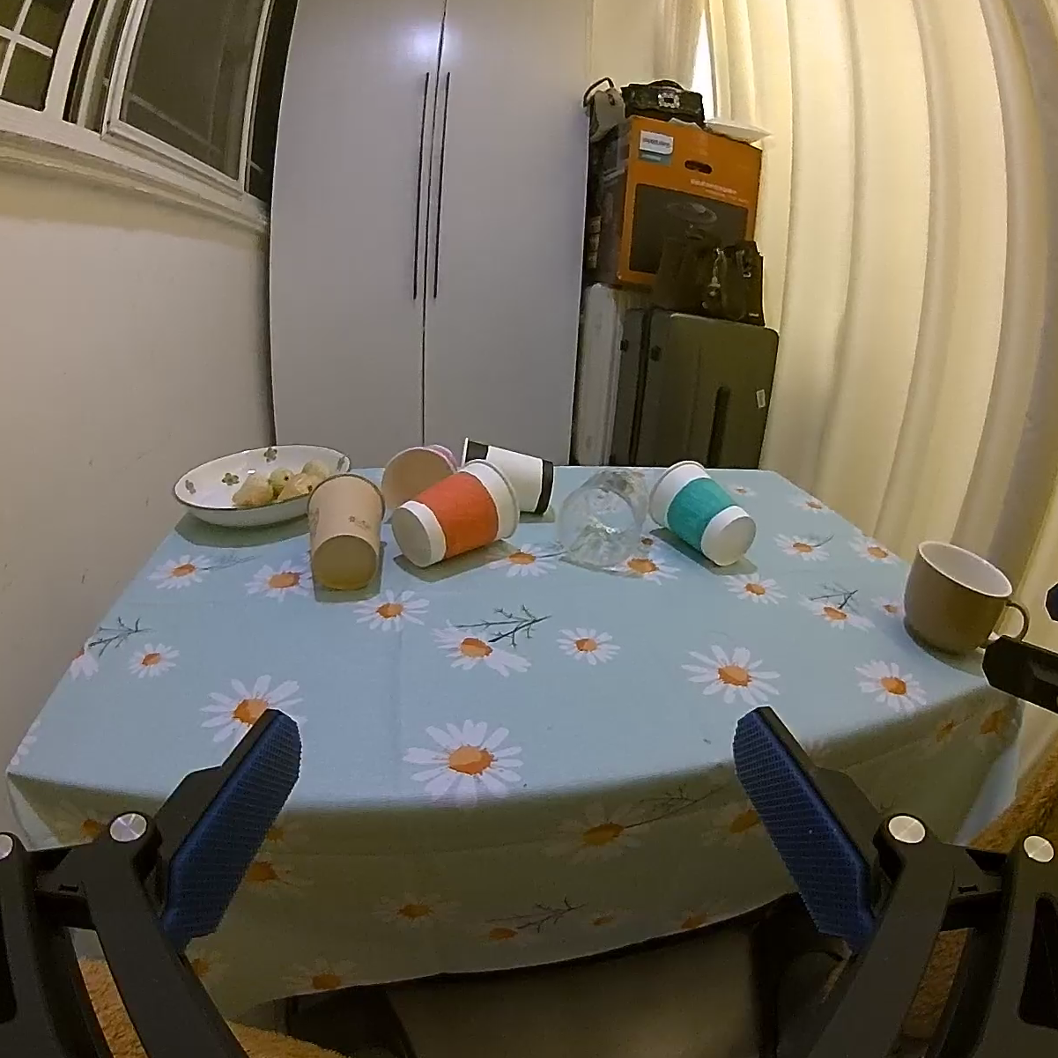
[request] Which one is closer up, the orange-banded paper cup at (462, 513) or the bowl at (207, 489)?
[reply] The orange-banded paper cup.
